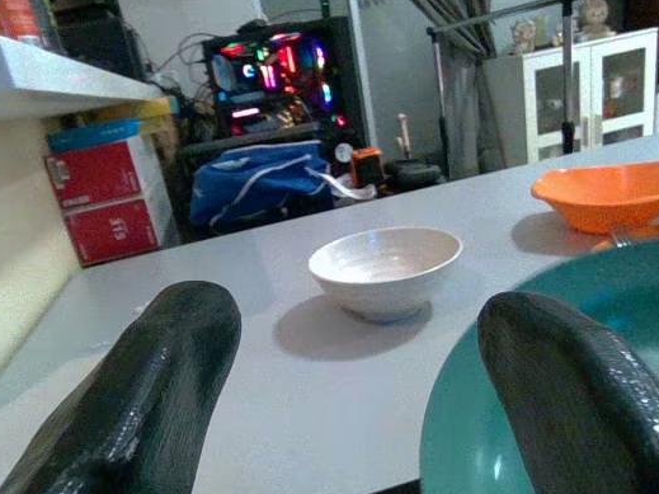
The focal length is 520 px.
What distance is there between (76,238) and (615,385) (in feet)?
3.17

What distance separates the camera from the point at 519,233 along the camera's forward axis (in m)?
0.67

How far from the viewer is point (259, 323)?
21.53 inches

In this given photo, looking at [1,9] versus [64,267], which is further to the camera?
[64,267]

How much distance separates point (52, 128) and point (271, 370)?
0.72m

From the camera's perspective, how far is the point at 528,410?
0.09 metres

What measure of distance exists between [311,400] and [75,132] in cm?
72.3

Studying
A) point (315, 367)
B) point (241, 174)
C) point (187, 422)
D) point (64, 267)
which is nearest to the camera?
point (187, 422)

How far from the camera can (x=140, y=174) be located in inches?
36.03

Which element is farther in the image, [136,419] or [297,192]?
[297,192]

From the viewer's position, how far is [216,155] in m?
1.22

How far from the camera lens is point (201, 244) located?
2.936 ft

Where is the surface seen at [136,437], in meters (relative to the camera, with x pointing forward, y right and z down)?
(0.060, -0.023, 0.023)

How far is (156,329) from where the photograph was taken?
0.251 ft

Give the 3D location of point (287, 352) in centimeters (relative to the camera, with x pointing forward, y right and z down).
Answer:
(48.0, -3.9, 9.9)

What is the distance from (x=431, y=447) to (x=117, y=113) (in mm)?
943

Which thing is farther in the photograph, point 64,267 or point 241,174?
point 241,174

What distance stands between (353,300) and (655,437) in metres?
0.41

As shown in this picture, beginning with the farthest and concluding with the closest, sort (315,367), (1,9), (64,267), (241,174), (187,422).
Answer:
(241,174) > (64,267) > (1,9) > (315,367) > (187,422)

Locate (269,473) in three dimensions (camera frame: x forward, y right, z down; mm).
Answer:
(332, -39, 148)

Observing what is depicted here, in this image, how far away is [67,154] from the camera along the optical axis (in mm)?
866

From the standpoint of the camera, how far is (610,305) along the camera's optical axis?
0.25 meters
